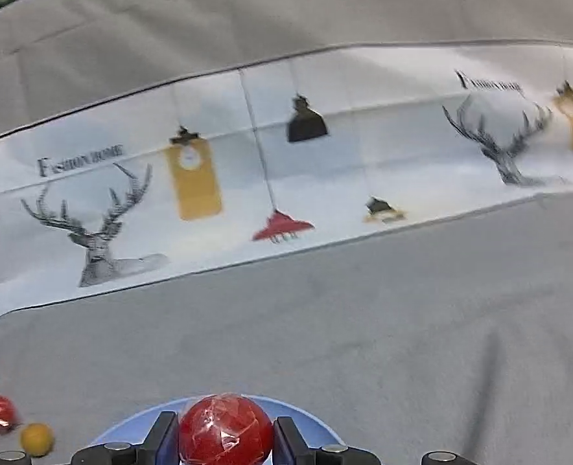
Need depth of the spot at (x=130, y=217) from the camera. In cm, please. Just the number.
67.1
How far off is the spot at (x=130, y=217) from the spot at (x=484, y=329)? In cm, please. Just the number.
49.4
Please report the distance between the lens and the spot at (x=484, y=329). In cm, please. Just the number.
39.5
dist the spot at (x=429, y=301) to the spot at (x=337, y=55)? In cm, please. Just the number.
37.6
the camera and the spot at (x=429, y=301) more than 80 centimeters apart? Write 1 for yes and 0 for no.
0
